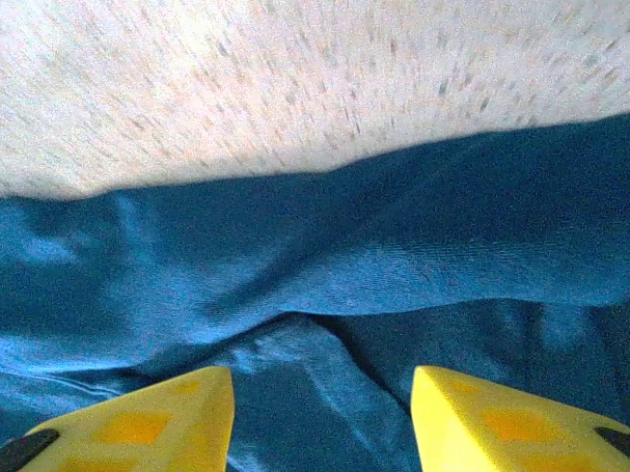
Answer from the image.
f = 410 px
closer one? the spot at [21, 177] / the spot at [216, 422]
the spot at [216, 422]
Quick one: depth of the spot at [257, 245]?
approx. 0.168 m
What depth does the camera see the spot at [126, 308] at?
approx. 0.205 m
